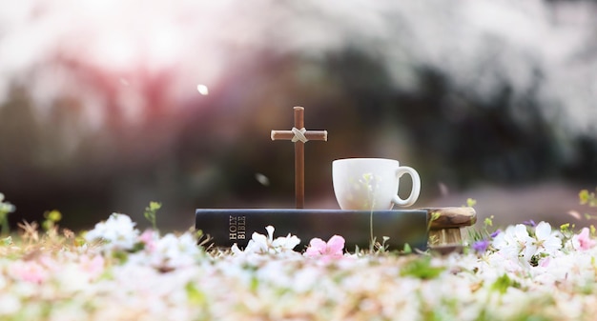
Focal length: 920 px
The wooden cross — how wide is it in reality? approximately 57 millimeters
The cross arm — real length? approximately 57 millimeters
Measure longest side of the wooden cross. approximately 106 millimeters
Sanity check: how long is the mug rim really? approximately 63 millimeters
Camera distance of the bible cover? approximately 855 millimeters
